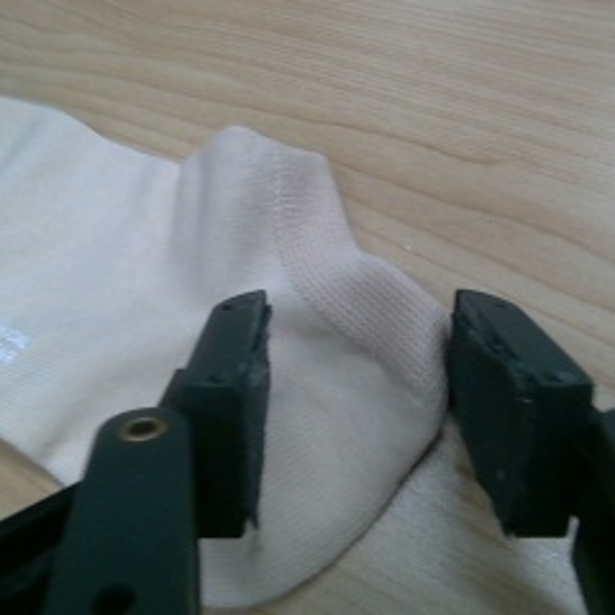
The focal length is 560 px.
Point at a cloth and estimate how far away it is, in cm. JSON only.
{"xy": [21, 301], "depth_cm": 12.0}
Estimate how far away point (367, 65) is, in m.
0.167
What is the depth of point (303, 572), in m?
0.096
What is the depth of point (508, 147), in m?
0.143
